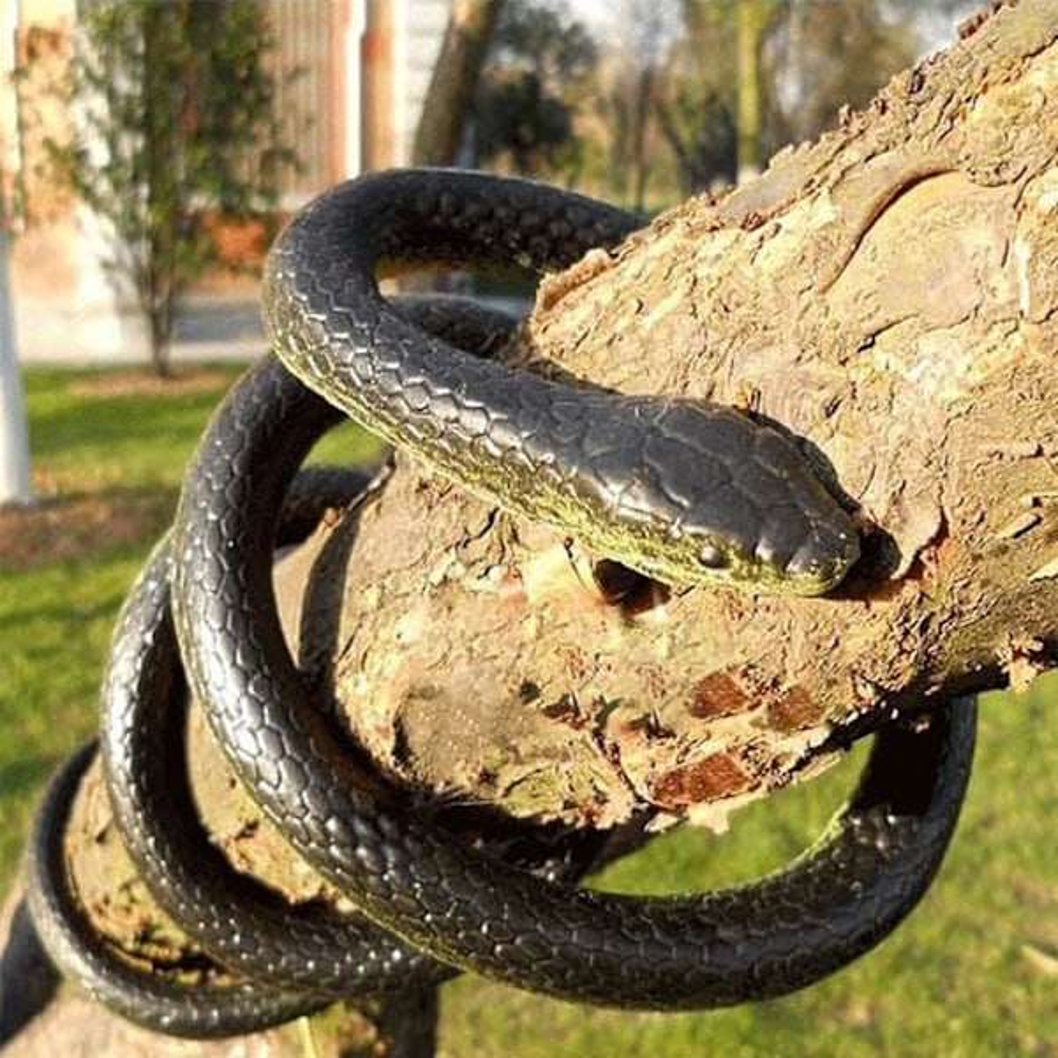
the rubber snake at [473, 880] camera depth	48.8 centimetres
